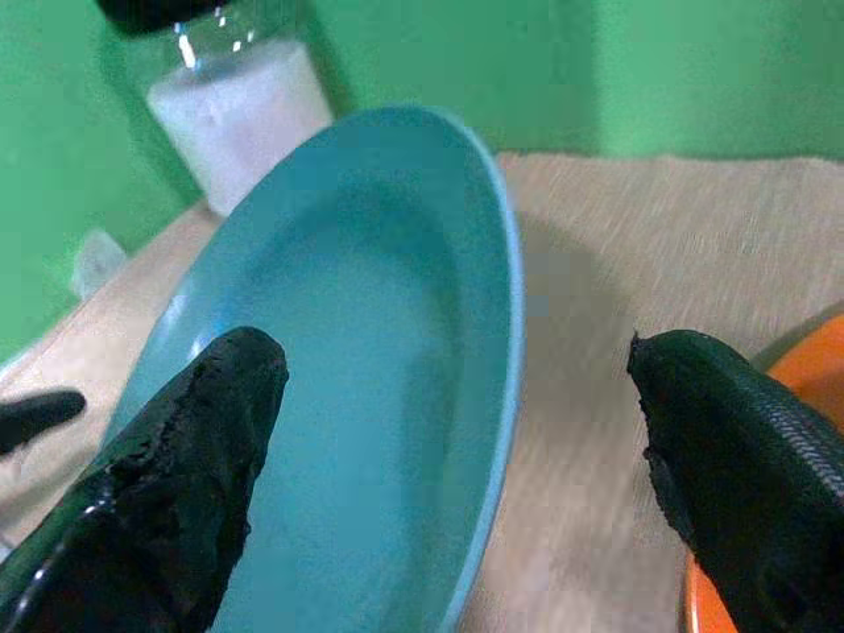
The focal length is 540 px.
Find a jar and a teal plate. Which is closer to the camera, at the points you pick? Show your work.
Jar: pixel (224, 73), depth ≈ 29.9 cm
Teal plate: pixel (371, 253), depth ≈ 19.0 cm
Comparison: 19.0 < 29.9
Closer: teal plate
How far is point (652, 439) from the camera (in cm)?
9.1
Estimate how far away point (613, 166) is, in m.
0.30
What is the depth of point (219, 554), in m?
0.07
